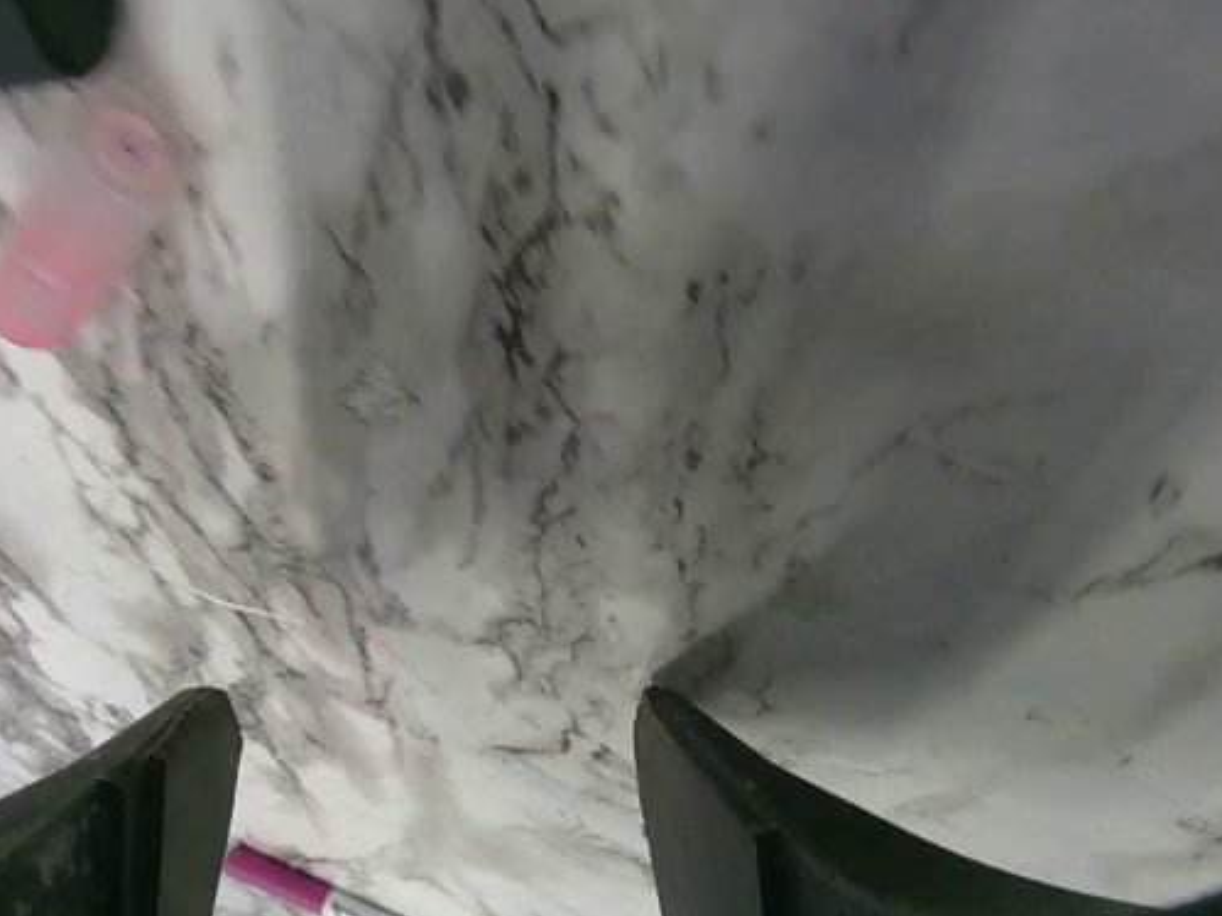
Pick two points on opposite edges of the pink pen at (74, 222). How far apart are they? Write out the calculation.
Physical size ≈ 1.4 cm
Edge pixels: (30, 198), (133, 256)
Size in the image = √((133 − 30)² + (256 − 198)²) = 118 px
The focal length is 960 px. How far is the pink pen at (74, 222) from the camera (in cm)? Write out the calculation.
Depth = focal length × physical size ÷ size in the image = 960 × 1.4 ÷ 118 = 11.4 cm
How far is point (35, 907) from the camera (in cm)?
8.1
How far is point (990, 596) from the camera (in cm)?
10.3
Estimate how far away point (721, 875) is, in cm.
9.9
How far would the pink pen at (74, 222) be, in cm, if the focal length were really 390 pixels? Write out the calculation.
Depth = focal length × physical size ÷ size in the image = 390 × 1.4 ÷ 118 = 4.6 cm
